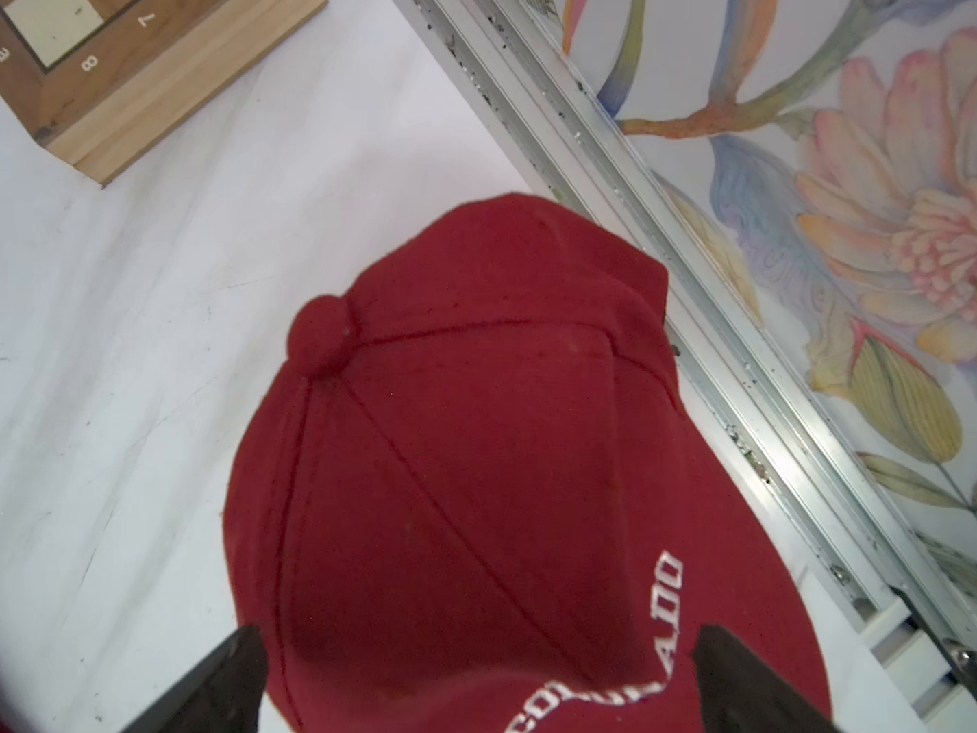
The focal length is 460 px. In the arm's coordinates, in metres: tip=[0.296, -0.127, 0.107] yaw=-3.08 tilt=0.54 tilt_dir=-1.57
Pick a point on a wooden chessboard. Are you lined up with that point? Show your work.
Wooden chessboard: at (99, 70)
Spot straight below the gripper: (473, 544)
Offset right in the picture ≈ -0.135 m
Offset up in the picture ≈ 0.163 m
Picture right, in the arm's axes = (cos(yaw), sin(yaw)) = (cos(-3.08), sin(-3.08)) = (-0.998, -0.062)
Picture up, in the arm's axes = (-sin(yaw), cos(yaw)) = (0.062, -0.998)
Move = offset right · picture right + offset up · picture up = -0.135 · (-0.998, -0.062) + 0.163 · (0.062, -0.998) = (0.145, -0.154) m
Target = tip + move = (0.296, -0.127) + (0.145, -0.154) = (0.441, -0.281) m
Distance to move = √(0.145² + (-0.154)²) = 0.212 m
Lined up (within 0.02 m)? 0.212 ≥ 0.02, so no
